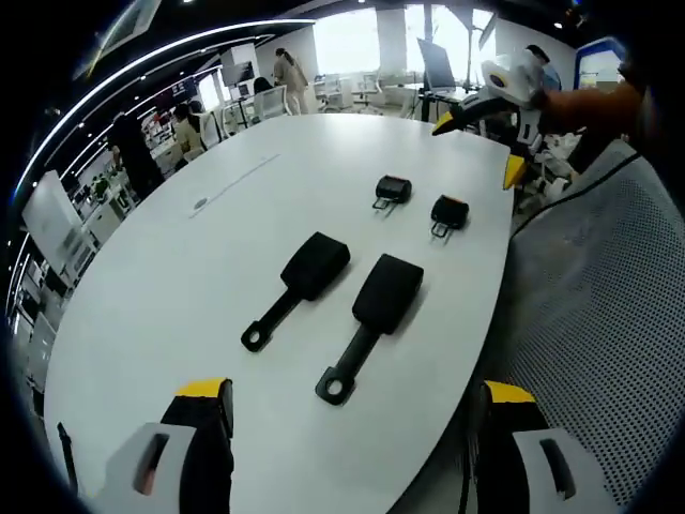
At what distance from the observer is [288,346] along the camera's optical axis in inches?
8.38

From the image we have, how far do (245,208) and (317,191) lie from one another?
5.31 inches

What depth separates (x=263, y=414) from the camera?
0.556ft

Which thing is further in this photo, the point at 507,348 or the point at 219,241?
the point at 219,241

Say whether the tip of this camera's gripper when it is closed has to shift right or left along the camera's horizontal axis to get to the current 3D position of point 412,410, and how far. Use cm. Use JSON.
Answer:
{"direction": "right", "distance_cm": 5.0}

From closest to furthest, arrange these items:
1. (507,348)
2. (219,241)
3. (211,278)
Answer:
1. (507,348)
2. (211,278)
3. (219,241)

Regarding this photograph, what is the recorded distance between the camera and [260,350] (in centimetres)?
21.0

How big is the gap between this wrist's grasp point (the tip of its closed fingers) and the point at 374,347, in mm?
95

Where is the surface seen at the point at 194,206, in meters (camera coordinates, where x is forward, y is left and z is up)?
(0.406, 0.356, 0.149)

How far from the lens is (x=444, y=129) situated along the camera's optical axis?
27.4 centimetres

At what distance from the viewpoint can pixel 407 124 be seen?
0.62 meters

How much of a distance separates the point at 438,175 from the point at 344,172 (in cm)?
18.5

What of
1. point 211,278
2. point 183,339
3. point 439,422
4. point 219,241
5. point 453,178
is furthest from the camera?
point 453,178

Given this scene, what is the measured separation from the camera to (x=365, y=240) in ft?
0.97

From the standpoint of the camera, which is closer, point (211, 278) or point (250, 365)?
point (250, 365)

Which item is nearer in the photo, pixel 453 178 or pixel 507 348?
pixel 507 348

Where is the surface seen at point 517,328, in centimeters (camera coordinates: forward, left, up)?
(18.7, -17.3, -5.9)

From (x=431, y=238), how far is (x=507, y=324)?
0.494 ft

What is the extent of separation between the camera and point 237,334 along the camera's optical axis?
221 mm

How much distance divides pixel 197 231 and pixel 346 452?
41.0cm

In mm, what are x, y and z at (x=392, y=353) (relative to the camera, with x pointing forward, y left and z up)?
(203, -38, -77)

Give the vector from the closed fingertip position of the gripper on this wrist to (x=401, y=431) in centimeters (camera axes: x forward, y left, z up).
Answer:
(4.3, -3.9, -7.8)

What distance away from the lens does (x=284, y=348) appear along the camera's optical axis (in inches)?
8.33

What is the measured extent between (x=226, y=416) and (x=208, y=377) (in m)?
0.16

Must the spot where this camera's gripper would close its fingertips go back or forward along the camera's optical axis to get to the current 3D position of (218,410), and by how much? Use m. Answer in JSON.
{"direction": "back", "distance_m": 0.051}

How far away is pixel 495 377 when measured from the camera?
0.17 meters

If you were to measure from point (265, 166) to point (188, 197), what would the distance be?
217mm
